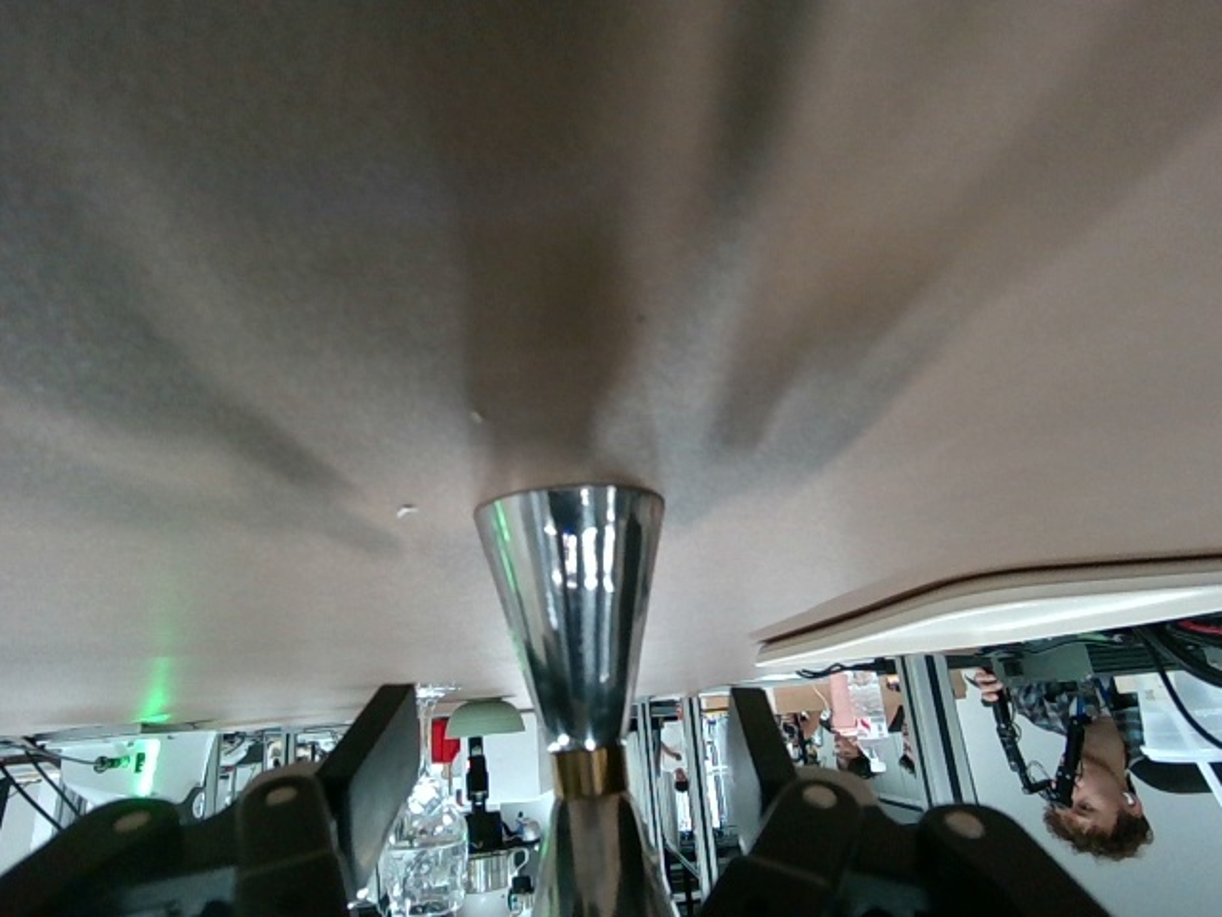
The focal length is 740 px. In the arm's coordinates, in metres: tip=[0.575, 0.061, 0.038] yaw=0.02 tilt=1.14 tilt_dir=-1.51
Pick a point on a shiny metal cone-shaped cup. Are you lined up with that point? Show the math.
Shiny metal cone-shaped cup: pixel (568, 595)
Where the gripper would land, going straight down: (553, 539)
Error right in the picture ≈ 0.005 m
Error up in the picture ≈ 0.033 m (as if seen from straight overhead; perspective puts the point's pixel below the landing spot)
Picture right, in the arm's axes = (cos(yaw), sin(yaw)) = (cos(0.02), sin(0.02)) = (1.000, 0.020)
Picture up, in the arm's axes = (-sin(yaw), cos(yaw)) = (-0.020, 1.000)
Move = error right · picture right + error up · picture up = 0.005 · (1.000, 0.020) + 0.033 · (-0.020, 1.000) = (0.004, 0.033) m
Goal = tip + move = (0.575, 0.061) + (0.004, 0.033) = (0.579, 0.094) m
Length of the move = √(0.004² + 0.033²) = 0.033 m
Lined up (within 0.02 m)? 0.033 ≥ 0.02, so no
